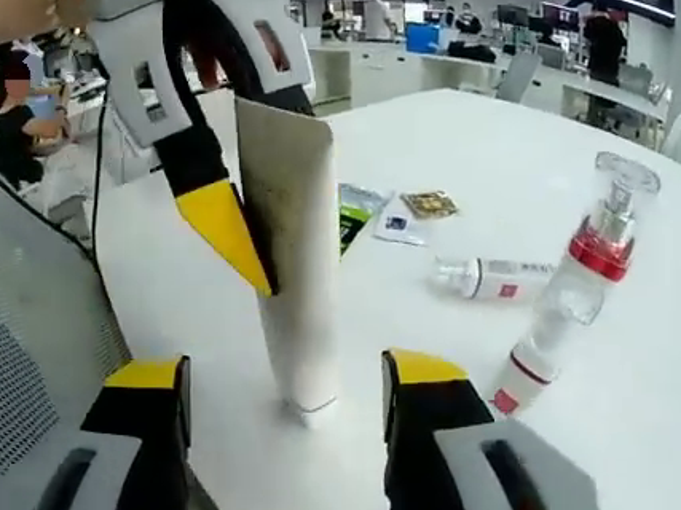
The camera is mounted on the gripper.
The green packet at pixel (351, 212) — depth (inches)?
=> 16.0in
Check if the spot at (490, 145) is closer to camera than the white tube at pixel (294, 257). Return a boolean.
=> false
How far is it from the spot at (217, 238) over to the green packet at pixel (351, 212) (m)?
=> 0.303m
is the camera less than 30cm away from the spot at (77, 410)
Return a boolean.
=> true
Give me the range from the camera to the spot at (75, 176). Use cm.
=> 122.2cm
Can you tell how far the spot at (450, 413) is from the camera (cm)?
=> 7.9cm
